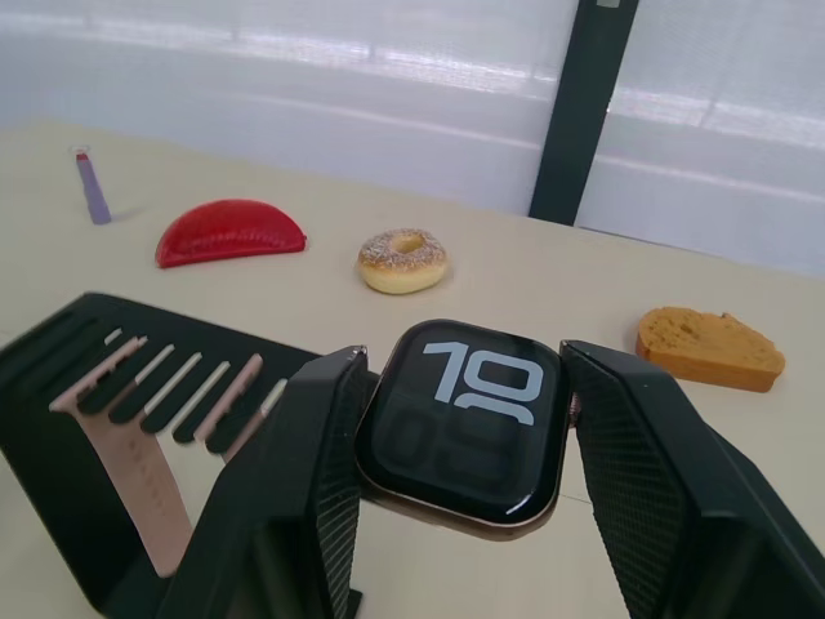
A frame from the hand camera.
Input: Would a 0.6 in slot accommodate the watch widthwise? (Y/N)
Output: N
